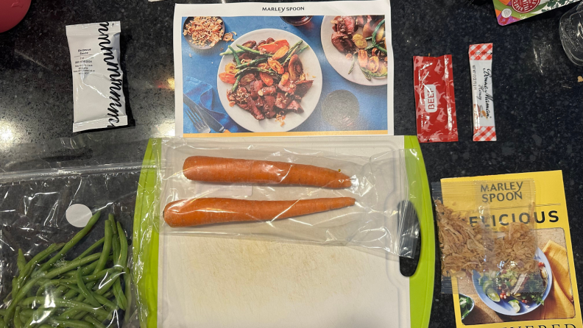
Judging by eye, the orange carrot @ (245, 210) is 35.7 cm from the camera.
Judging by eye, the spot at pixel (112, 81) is 37.3 cm from the camera.
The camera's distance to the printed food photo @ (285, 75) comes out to 37.8 cm.
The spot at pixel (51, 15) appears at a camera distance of 38.7 cm.
